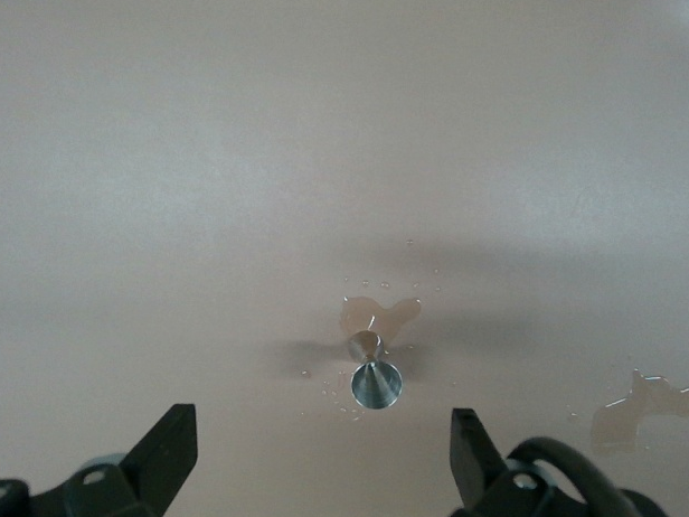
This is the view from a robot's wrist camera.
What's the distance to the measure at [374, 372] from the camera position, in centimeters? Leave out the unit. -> 41.0
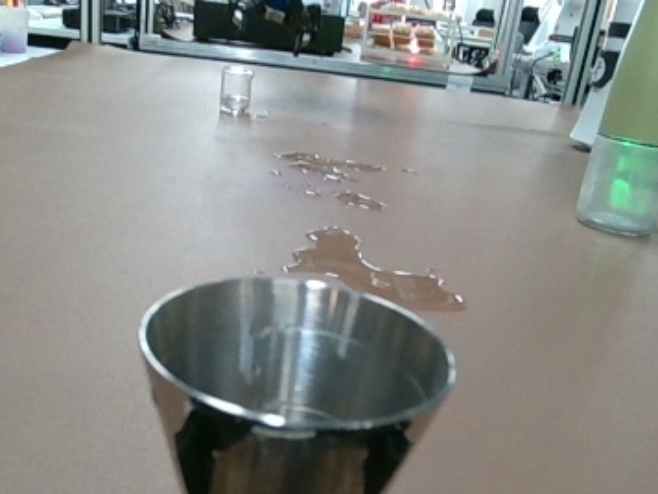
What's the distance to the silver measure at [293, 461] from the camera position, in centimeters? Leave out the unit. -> 9.0
